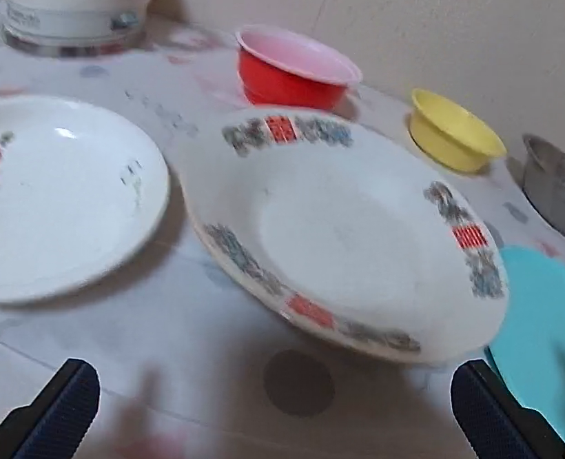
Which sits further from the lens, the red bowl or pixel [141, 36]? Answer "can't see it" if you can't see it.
pixel [141, 36]

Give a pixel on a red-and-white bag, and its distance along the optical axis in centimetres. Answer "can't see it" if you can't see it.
can't see it

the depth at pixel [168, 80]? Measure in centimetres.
~33.8 cm

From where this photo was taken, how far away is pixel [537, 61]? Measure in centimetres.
~46.9 cm

